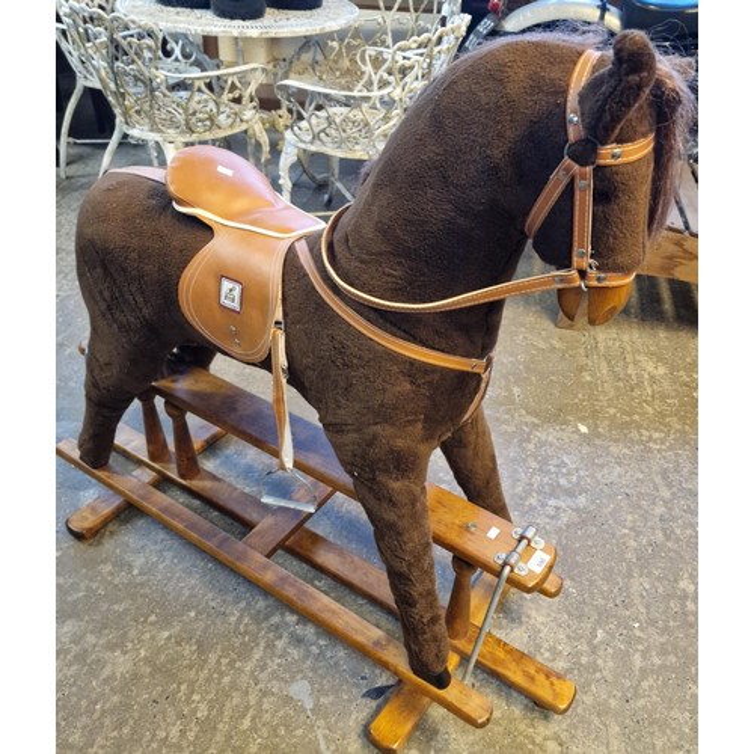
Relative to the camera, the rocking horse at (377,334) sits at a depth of 1.44 m.
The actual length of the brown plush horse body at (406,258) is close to 0.99 m.
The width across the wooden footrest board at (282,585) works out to 0.05 m.
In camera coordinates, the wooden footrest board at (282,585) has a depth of 1.79 m.
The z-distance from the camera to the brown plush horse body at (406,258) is 1.38 m.
